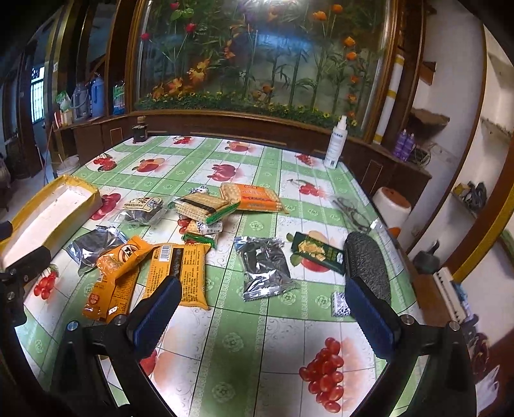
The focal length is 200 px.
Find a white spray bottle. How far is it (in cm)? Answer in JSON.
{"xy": [340, 132], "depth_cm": 50.5}
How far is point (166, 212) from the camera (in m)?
0.316
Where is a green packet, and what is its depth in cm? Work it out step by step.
Location: (309, 248)
Endpoints: (292, 240), (343, 263)
Span in pixels = sqrt((343 - 292)**2 + (263 - 240)**2) = 56 px
Actual span ~ 8.7 cm
Depth = focal length * actual span / span in pixels = 200 * 8.7 / 56 = 31.1 cm
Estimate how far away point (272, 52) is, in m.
0.924
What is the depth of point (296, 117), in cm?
117.8
